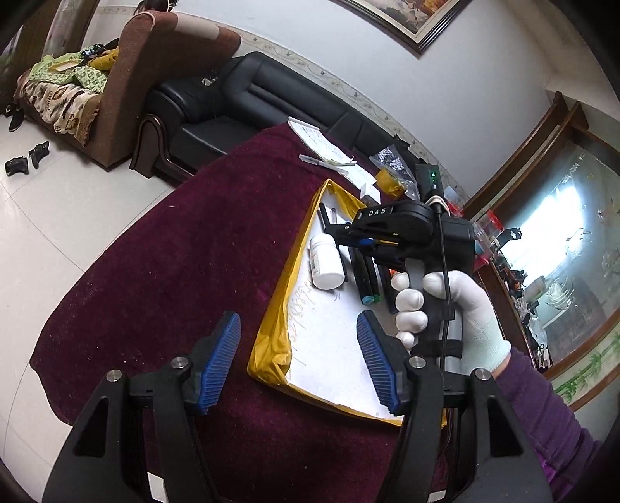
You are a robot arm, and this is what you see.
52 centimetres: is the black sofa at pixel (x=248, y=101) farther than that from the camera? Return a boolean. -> True
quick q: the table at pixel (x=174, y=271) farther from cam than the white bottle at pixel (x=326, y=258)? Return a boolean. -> False
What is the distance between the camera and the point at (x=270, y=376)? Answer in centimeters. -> 12.8 centimetres.
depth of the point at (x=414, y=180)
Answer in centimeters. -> 143.3 centimetres.
